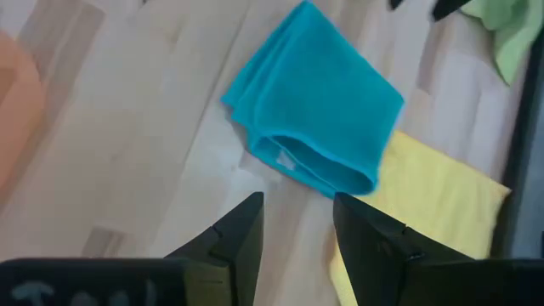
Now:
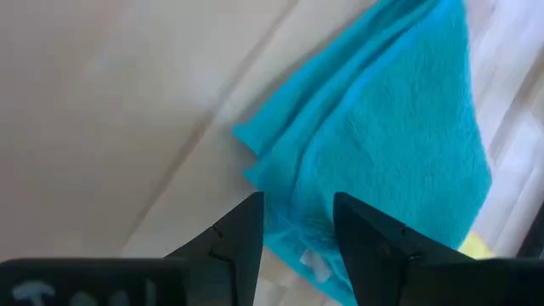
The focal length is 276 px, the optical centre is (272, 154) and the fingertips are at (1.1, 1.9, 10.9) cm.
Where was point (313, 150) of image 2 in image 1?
[260, 100]
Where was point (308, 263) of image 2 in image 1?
[282, 162]
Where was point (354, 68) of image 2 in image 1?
[276, 50]
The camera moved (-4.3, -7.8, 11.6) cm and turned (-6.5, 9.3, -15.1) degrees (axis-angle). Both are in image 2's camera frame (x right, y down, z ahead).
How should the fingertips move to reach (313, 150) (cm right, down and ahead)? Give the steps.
Same point in image 1: (260, 100)
Lens distortion: small
Corrected for the turn = (260, 100) rotated by (6.5, -9.3, 15.1) degrees = (233, 58)
Shift in y = 58 - 150 = -92 px
Pixels from centre = 58 - 154 = -96 px
Depth = (focal length · move down - pixels from centre · move ahead) / shift = (276 · (-7.8) - (-96) · 11.6) / (-92) = (-2152.8 - (-1113.6)) / (-92) = -1039.2 / (-92) = 11.3 cm
Right of the camera = (x - centre x) · depth / focal length = (313 - 272) · 11.3 / 276 = 1.7 cm
Down from the camera = (y - centre y) · depth / focal length = (150 - 154) · 11.3 / 276 = -0.2 cm
From the fingertips = (right, down, depth) - fingertips = (1.7, -0.2, 11.3) - (1.1, 1.9, 10.9) = (0.6, -2.1, 0.4) cm
If I closed now, would that point be between the fingertips? maybe
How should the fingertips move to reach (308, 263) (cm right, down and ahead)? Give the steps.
Same point in image 1: (282, 162)
Lens distortion: small
Corrected for the turn = (282, 162) rotated by (6.5, -9.3, 15.1) degrees = (239, 127)
Shift in y = 127 - 263 = -136 px
Pixels from centre = 127 - 154 = -27 px
Depth = (focal length · move down - pixels from centre · move ahead) / shift = (276 · (-7.8) - (-27) · 11.6) / (-136) = (-2152.8 - (-313.2)) / (-136) = -1839.6 / (-136) = 13.5 cm
Right of the camera = (x - centre x) · depth / focal length = (308 - 272) · 13.5 / 276 = 1.8 cm
Down from the camera = (y - centre y) · depth / focal length = (263 - 154) · 13.5 / 276 = 5.3 cm
From the fingertips = (right, down, depth) - fingertips = (1.8, 5.3, 13.5) - (1.1, 1.9, 10.9) = (0.7, 3.4, 2.6) cm
If I closed now, would that point be between the fingertips? no
